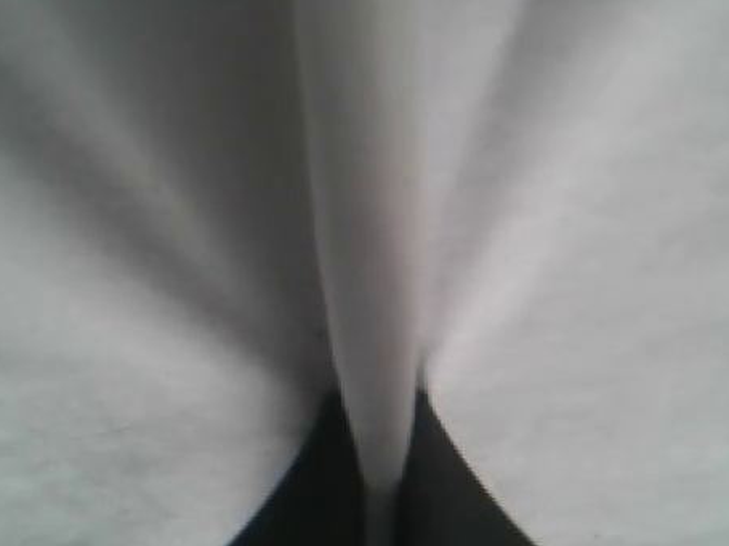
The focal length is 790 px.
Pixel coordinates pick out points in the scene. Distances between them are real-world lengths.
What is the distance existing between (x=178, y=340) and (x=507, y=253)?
48 millimetres

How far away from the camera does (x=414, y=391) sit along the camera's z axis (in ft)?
0.39

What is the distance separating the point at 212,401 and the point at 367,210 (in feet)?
0.12

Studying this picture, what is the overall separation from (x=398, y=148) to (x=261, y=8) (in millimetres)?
24

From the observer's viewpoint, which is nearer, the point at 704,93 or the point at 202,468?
the point at 704,93

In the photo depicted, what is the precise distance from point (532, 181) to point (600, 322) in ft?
0.08

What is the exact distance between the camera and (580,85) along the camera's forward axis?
0.10m

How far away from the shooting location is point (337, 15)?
9.2 centimetres

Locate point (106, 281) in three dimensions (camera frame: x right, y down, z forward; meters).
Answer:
(-0.035, 0.001, 0.108)

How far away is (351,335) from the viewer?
0.372 feet

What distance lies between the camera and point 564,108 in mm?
99

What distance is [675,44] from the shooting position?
95 millimetres

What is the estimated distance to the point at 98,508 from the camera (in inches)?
4.96

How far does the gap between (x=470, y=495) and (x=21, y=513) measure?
0.08 metres

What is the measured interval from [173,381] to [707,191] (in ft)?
0.26

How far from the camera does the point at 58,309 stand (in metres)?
0.11

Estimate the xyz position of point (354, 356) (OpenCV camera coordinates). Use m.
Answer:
(-0.001, 0.012, 0.115)

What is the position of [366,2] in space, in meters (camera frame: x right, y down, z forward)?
(0.000, -0.032, 0.091)

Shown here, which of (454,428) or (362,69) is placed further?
(454,428)

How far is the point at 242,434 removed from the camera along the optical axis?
0.395 feet

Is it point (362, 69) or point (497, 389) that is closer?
point (362, 69)
